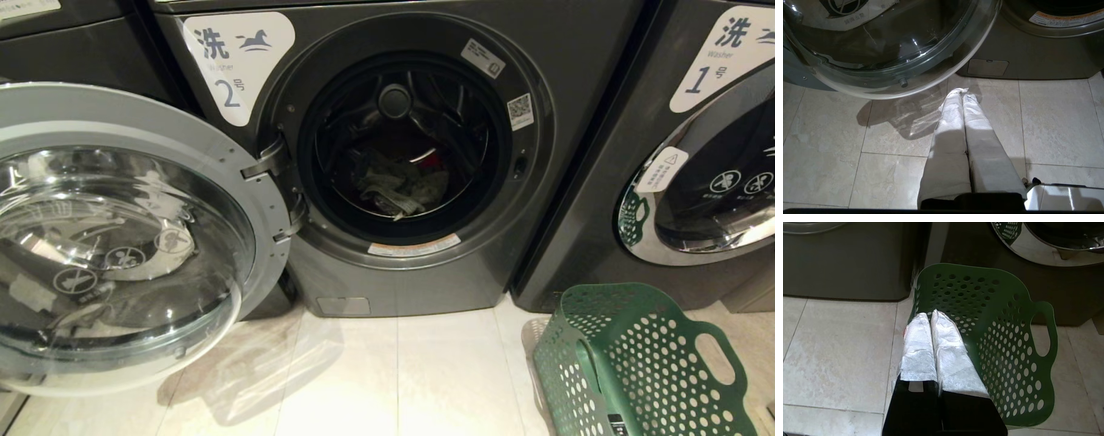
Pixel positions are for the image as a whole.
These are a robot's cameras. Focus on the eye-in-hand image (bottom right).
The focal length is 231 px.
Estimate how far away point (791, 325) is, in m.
0.785
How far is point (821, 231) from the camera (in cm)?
60.6
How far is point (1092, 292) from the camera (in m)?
0.733
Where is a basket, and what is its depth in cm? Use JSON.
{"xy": [1002, 342], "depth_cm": 63.5}
